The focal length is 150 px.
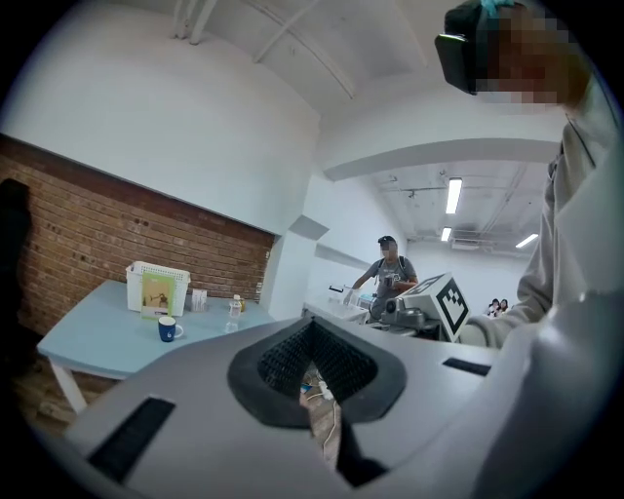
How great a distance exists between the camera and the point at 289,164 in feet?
4.358

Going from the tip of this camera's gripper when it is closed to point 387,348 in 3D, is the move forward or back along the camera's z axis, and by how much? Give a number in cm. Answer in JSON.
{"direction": "back", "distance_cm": 5.5}

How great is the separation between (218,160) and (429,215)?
4.691 metres

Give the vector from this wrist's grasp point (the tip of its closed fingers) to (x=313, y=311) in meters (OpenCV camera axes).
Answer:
(0.027, 0.666, 1.451)

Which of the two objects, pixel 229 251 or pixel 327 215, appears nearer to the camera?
pixel 229 251

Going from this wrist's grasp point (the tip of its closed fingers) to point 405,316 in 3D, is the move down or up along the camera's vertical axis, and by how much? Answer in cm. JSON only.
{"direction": "down", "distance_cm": 2.9}

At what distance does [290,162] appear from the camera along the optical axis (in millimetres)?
1331

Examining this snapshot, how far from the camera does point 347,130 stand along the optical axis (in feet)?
4.041

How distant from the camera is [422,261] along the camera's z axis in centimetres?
462.8

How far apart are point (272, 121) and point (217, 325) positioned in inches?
68.19

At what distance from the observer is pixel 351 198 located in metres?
2.140

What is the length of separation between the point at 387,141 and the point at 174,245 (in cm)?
177.2

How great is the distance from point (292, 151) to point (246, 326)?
61.95 inches

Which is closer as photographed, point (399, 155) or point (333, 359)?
point (333, 359)

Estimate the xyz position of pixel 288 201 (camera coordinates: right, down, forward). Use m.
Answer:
(-0.212, -0.438, 1.360)

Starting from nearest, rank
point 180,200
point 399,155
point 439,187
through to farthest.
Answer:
point 180,200 → point 399,155 → point 439,187

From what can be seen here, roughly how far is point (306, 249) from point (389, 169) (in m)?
1.082

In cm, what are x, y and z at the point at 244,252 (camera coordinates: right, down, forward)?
(-59.1, 5.3, 125.1)

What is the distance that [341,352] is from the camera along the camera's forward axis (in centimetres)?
6.9

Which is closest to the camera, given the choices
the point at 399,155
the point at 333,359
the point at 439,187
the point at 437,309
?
the point at 333,359

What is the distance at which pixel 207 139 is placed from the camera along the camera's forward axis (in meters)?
0.804

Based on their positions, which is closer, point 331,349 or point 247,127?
point 331,349

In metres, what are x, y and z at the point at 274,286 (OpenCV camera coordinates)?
(-0.320, 0.349, 1.269)

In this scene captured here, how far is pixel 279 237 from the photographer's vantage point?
4.587 feet

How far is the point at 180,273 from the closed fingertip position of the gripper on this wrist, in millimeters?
1097

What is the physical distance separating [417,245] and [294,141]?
5.637 metres

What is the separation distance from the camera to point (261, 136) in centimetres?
109.9
